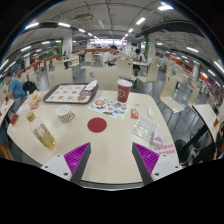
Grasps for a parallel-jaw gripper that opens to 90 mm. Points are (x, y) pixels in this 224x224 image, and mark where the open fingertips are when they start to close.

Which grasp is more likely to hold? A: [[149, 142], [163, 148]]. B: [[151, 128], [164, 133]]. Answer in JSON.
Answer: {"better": "A", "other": "misses"}

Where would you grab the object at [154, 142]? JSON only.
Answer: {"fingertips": [[148, 137], [164, 142]]}

